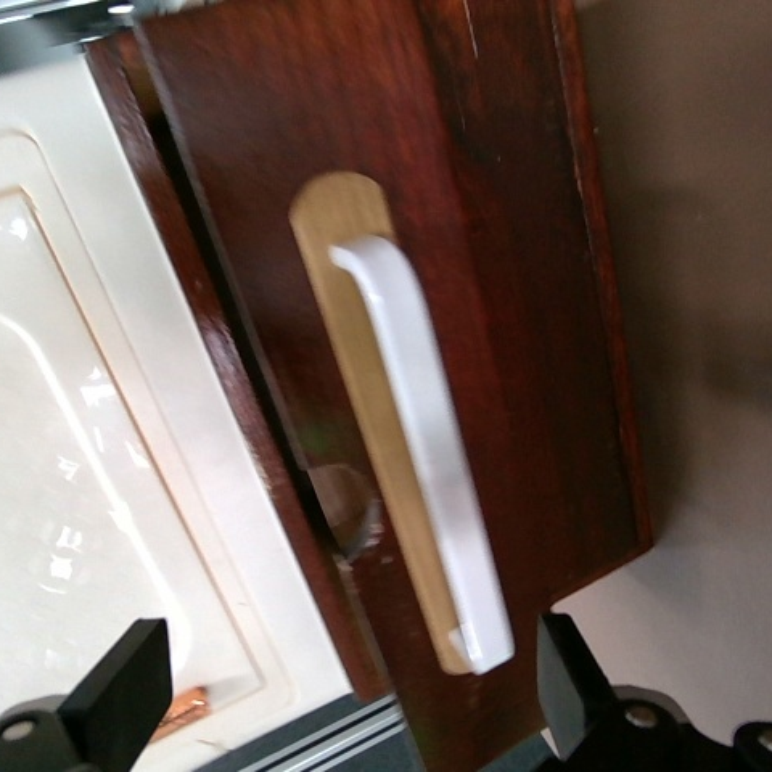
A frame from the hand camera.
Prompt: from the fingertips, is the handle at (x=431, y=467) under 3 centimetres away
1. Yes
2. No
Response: 2

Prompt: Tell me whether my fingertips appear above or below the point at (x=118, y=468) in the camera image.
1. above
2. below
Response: 2

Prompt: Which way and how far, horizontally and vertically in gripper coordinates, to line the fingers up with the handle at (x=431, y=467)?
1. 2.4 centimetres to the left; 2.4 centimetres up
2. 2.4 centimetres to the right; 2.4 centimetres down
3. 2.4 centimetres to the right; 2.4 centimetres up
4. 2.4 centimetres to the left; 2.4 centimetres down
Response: 3

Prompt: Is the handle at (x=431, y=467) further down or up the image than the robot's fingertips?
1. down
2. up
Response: 2

